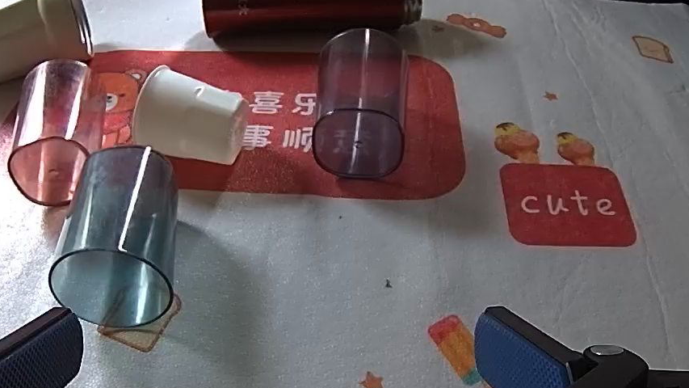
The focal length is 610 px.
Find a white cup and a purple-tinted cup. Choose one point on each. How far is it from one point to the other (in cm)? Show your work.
White cup: at (183, 117), depth ≈ 40.4 cm
Purple-tinted cup: at (358, 139), depth ≈ 39.0 cm
Difference across the image ≈ 11.6 cm
Depth difference = 40.4 - 39.0 = 1.4 cm
Distance = sqrt(difference across the image^2 + depth difference^2) = sqrt(11.6^2 + 1.4^2) = 11.7 cm
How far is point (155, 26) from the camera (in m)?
0.593
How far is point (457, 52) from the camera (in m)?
0.523
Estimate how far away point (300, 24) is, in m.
0.532
